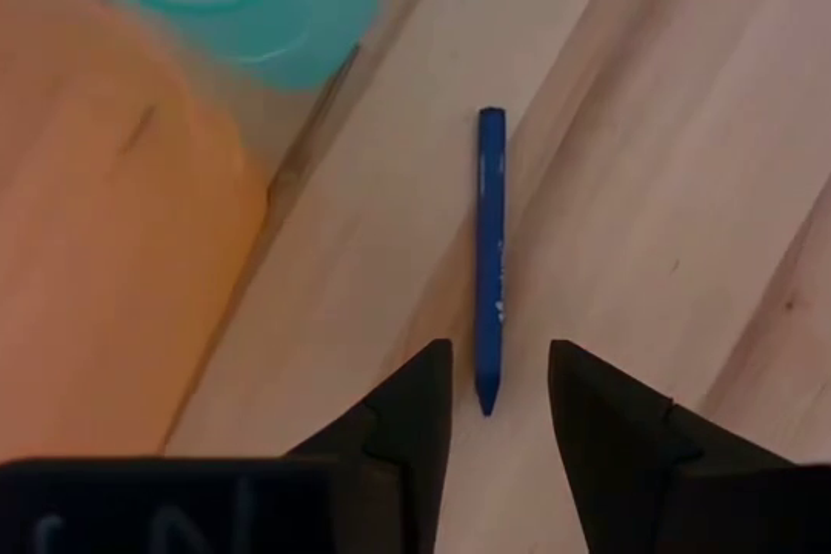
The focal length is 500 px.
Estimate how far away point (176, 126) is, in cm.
13.5
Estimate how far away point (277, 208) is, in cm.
13.9
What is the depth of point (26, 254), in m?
0.133
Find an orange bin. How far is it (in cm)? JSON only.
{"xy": [93, 231], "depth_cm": 13.4}
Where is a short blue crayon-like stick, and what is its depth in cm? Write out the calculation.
Pixel: (491, 231)
Endpoints: (487, 416), (492, 108)
Apparent size = √((492 - 487)² + (416 - 108)²) = 308 px
Real size ≈ 8.7 cm
Depth = focal length · real size / apparent size = 500 · 8.7 / 308 = 14.1 cm
